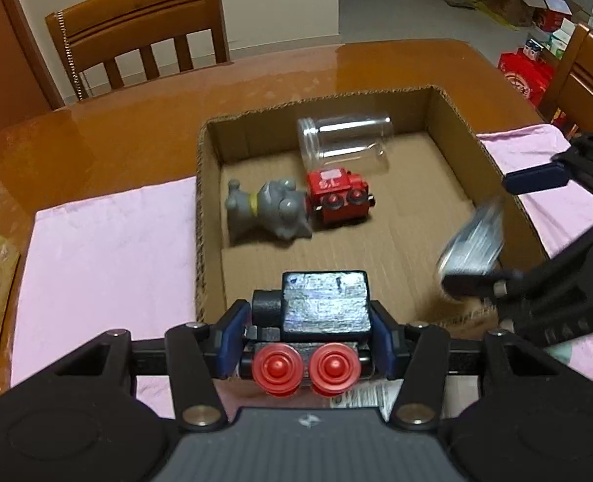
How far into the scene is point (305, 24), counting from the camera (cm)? 184.8
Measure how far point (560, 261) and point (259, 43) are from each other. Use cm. 214.6
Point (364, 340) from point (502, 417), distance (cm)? 7.7
